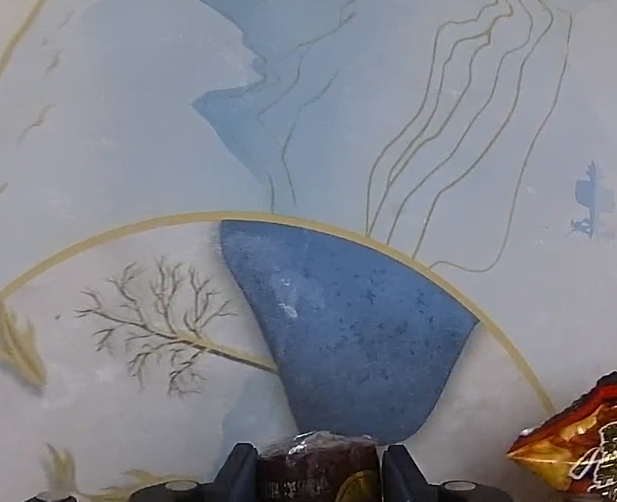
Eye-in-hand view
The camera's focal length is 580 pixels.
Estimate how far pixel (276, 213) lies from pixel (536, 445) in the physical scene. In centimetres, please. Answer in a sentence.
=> Measured in 3D, the distance from pixel (536, 445) to pixel (276, 213) is 11.6 centimetres.
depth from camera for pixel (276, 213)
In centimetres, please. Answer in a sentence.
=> The range from the camera to pixel (276, 213) is 20.3 centimetres.
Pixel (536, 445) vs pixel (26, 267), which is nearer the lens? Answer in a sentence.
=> Between pixel (536, 445) and pixel (26, 267), the one closer to the camera is pixel (536, 445).
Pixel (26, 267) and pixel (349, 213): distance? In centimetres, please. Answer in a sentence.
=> Measured in 3D, the distance from pixel (26, 267) to pixel (349, 213) is 11.5 centimetres.
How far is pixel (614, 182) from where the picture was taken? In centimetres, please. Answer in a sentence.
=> Pixel (614, 182) appears at a camera distance of 22.5 centimetres.
